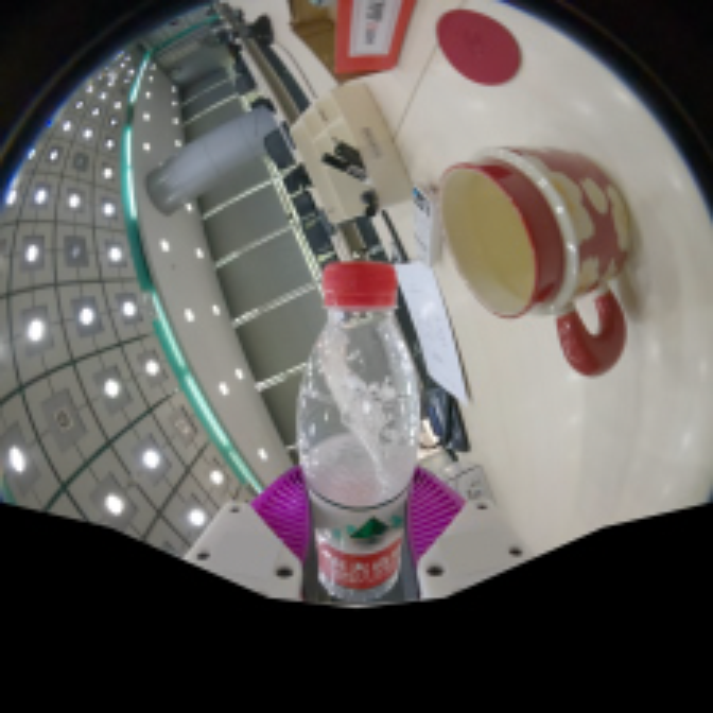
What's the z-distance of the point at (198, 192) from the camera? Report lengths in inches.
132.8 inches.
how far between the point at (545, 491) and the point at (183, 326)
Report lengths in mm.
4056 millimeters.
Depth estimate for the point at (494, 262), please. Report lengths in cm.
11.4 centimeters.
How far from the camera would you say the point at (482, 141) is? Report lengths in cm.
16.3 centimeters.
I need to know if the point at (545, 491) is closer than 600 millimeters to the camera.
Yep.
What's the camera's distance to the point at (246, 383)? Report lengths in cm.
471.4 centimeters.
